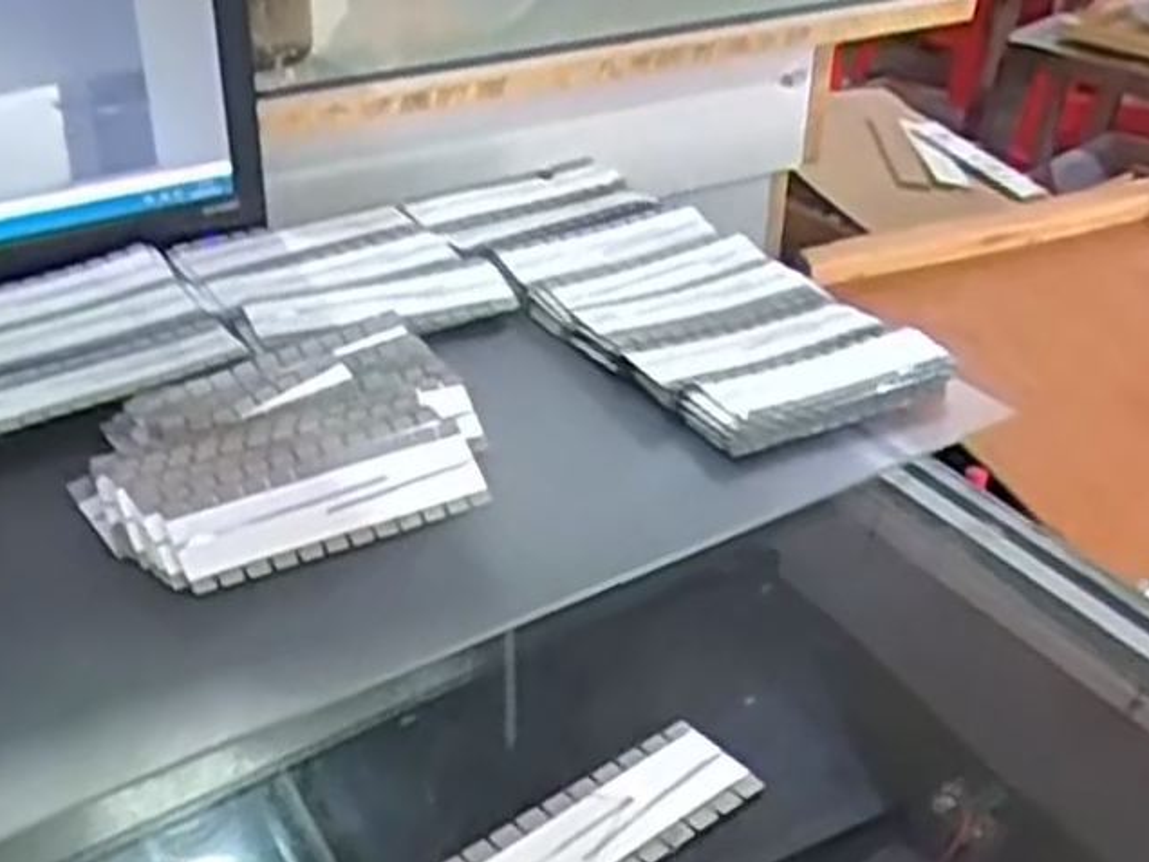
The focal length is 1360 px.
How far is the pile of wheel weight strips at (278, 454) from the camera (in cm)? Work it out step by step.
Edge pixels: (88, 521), (471, 398)
Physical size ≈ 16.6 cm
Size in pixels = √((471 - 88)² + (521 - 398)²) = 402 px
Distance from the camera = focal length · physical size / size in pixels = 1360 · 16.6 / 402 = 56.2 cm
